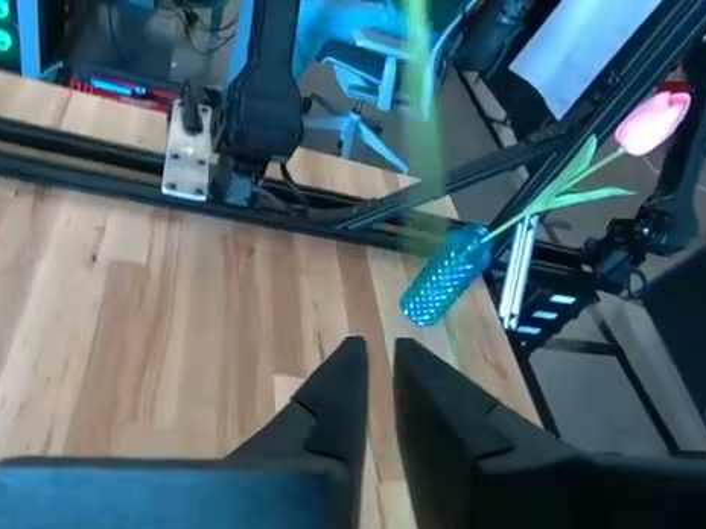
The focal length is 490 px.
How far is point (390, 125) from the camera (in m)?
2.744
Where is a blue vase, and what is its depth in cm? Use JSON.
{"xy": [460, 263], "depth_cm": 53.0}
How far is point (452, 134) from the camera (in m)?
3.092
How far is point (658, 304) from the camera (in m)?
2.409
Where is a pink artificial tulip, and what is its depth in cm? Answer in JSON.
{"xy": [651, 122], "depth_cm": 35.9}
